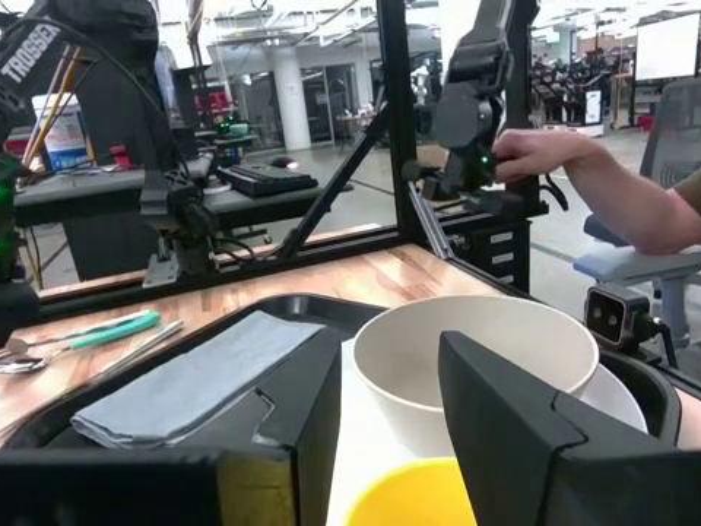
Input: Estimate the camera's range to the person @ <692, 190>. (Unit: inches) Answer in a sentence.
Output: The person @ <692, 190> sits 23.2 inches from the camera.
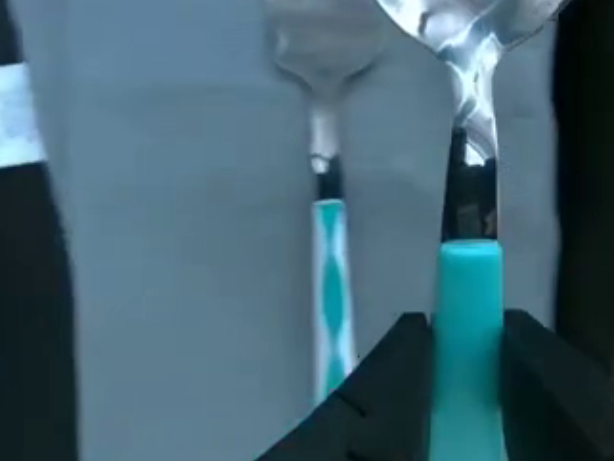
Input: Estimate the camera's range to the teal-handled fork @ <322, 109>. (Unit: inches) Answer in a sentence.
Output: The teal-handled fork @ <322, 109> sits 6.1 inches from the camera.
